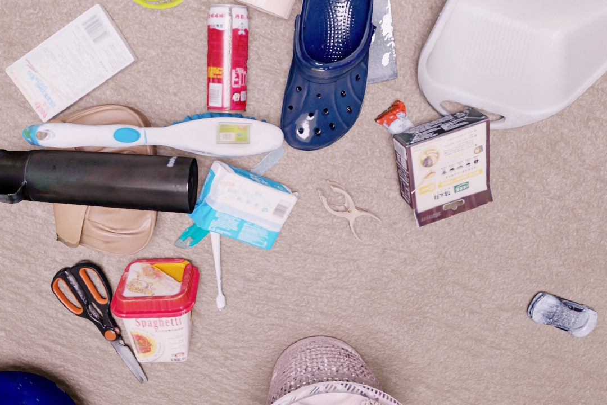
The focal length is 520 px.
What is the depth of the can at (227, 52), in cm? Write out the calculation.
Edges: (228, 4), (226, 111)
Real span across the line of sight ≈ 14.0 cm
Apparent span = √((228 − 226)² + (111 − 4)²) = 107 px
Distance = focal length × real span / apparent span = 520 × 14.0 / 107 = 68.0 cm
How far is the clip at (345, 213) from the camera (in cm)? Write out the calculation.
Edges: (317, 190), (380, 222)
Real span across the line of sight ≈ 10.1 cm
Apparent span = √((380 − 317)² + (222 − 190)²) = 71 px
Distance = focal length × real span / apparent span = 520 × 10.1 / 71 = 74.0 cm
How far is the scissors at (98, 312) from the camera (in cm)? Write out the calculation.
Edges: (51, 282), (147, 379)
Real span across the line of sight ≈ 21.4 cm
Apparent span = √((147 − 51)² + (379 − 282)²) = 136 px
Distance = focal length × real span / apparent span = 520 × 21.4 / 136 = 81.8 cm
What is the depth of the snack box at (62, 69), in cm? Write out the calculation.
Edges: (24, 96), (119, 29)
Real span across the line of sight ≈ 15.6 cm
Apparent span = √((119 − 24)² + (96 − 29)²) = 116 px
Distance = focal length × real span / apparent span = 520 × 15.6 / 116 = 69.9 cm
